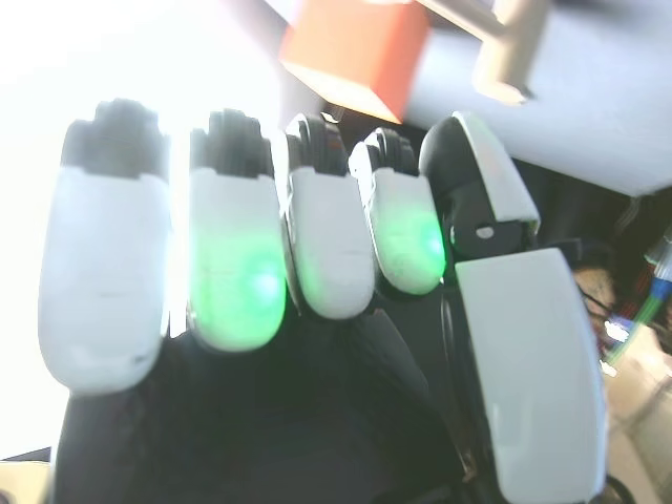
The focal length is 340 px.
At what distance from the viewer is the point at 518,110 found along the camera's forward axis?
43.4cm
